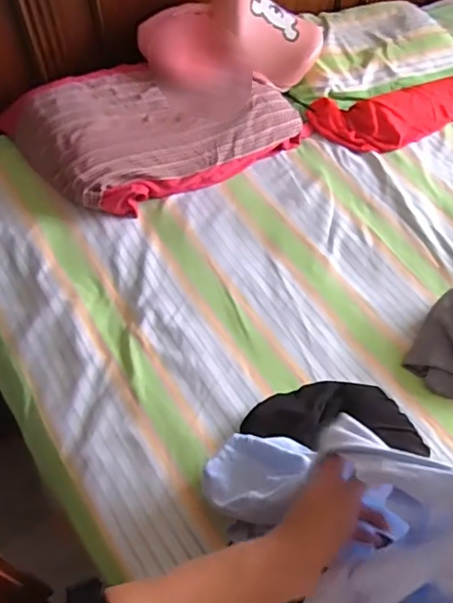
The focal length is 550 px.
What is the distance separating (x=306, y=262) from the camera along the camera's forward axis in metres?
1.122

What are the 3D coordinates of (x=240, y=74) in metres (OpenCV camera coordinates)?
(0.040, -0.524, 1.329)

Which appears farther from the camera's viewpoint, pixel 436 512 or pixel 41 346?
pixel 41 346

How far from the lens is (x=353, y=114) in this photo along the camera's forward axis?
1384 millimetres

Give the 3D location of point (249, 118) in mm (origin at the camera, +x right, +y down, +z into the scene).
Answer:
(60, -416, 1299)

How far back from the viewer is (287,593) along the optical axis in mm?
392

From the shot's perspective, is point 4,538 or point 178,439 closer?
point 178,439

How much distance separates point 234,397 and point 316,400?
14.0 centimetres

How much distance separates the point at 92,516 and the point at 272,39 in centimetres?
112.7

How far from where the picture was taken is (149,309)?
104.7 centimetres

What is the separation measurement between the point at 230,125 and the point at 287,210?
0.247m

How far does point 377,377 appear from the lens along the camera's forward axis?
3.097 feet

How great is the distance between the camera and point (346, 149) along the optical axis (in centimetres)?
134.6

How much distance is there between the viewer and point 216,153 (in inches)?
49.42

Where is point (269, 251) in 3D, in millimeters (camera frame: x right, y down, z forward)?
(94, -103, 1151)

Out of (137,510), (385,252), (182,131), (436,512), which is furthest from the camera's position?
(182,131)

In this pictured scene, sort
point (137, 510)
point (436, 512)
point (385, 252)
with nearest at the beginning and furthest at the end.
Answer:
point (436, 512) → point (137, 510) → point (385, 252)

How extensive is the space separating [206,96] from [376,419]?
34.12 inches

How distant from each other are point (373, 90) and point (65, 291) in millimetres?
965

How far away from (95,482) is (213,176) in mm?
710

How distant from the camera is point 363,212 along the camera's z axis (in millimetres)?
1212

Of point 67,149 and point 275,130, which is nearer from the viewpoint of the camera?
point 67,149

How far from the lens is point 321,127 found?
138.8cm
